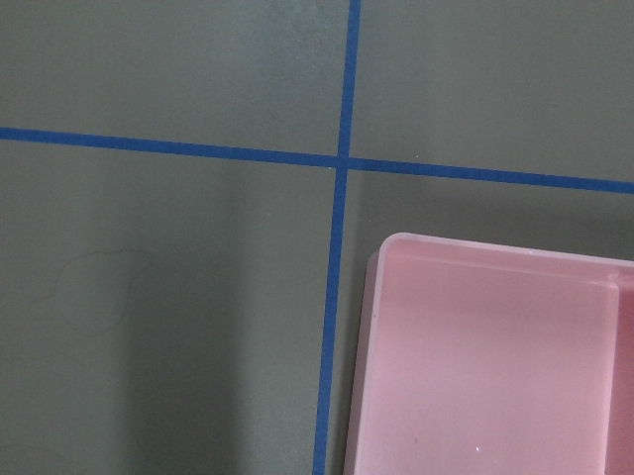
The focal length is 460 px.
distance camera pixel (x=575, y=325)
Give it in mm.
395
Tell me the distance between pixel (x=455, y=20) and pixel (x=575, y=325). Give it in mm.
288
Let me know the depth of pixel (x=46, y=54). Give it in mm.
390
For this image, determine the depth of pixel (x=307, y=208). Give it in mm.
393
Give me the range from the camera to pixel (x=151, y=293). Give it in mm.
384
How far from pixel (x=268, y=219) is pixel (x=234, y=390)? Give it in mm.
147
